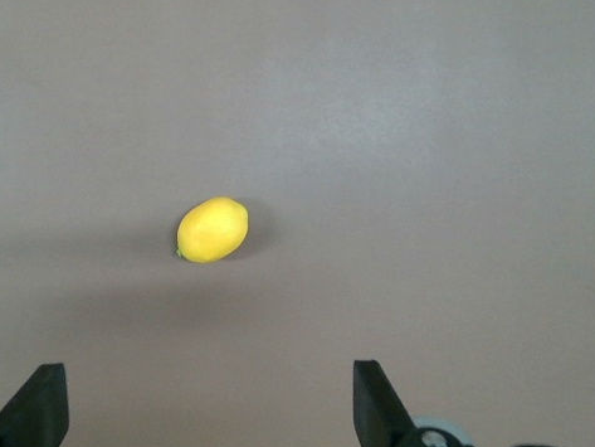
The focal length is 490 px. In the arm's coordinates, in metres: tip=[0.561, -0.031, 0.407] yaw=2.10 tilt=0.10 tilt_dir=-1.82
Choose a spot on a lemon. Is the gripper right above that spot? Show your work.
Lemon: pixel (213, 229)
Spot straight below the gripper: (257, 227)
Gap right in the image ≈ -0.046 m
Gap up in the image ≈ 0.003 m
Image right, in the arm's axes = (cos(yaw), sin(yaw)) = (cos(2.10), sin(2.10)) = (-0.505, 0.863)
Image up, in the arm's axes = (-sin(yaw), cos(yaw)) = (-0.863, -0.505)
Move = gap right · image right + gap up · image up = -0.046 · (-0.505, 0.863) + 0.003 · (-0.863, -0.505) = (0.021, -0.041) m
New position = tip + move = (0.561, -0.031) + (0.021, -0.041) = (0.582, -0.072) m
Distance to move = √(0.021² + (-0.041)²) = 0.046 m
Lined up (within 0.02 m)? 0.046 ≥ 0.02, so no
